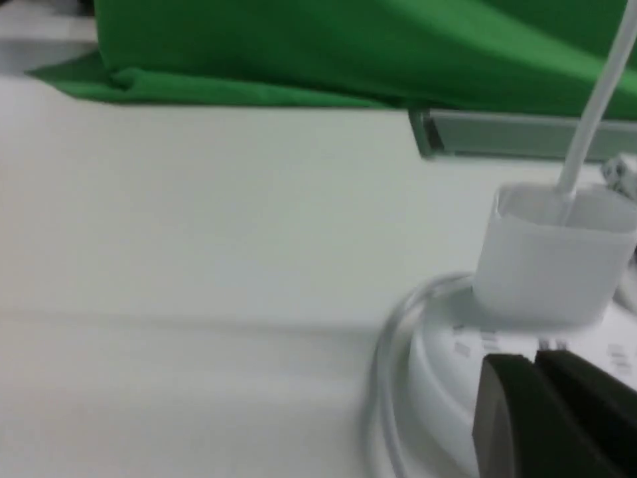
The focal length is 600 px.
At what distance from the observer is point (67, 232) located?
404mm

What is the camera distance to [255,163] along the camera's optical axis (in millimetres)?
502

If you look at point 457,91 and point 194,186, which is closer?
point 194,186

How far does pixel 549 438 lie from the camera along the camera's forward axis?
9.0cm

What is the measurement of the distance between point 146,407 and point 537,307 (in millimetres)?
200

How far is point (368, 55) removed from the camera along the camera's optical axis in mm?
598

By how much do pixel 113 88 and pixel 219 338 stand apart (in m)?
0.381

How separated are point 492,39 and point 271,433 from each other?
455 mm

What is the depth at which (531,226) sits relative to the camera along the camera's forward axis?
28.4cm

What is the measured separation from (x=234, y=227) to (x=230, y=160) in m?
0.103

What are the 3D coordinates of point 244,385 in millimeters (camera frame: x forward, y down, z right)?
(301, 74, -37)

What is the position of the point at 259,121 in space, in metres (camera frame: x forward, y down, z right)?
(0.575, -0.113, -0.057)

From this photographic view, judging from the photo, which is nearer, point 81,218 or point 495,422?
point 495,422

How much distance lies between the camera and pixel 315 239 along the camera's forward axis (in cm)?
41.3

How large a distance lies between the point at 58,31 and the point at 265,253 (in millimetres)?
560

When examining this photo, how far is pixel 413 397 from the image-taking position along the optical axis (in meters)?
0.299

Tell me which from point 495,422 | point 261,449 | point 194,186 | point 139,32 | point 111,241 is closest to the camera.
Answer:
point 495,422

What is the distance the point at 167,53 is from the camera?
24.25 inches

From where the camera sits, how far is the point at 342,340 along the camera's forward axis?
1.091ft

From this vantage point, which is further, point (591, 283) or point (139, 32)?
point (139, 32)

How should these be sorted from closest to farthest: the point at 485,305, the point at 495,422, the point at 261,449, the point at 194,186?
1. the point at 495,422
2. the point at 261,449
3. the point at 485,305
4. the point at 194,186

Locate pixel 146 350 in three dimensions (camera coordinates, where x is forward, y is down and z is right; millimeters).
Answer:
(317, 59, -91)

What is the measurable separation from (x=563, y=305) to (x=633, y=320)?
0.046 meters
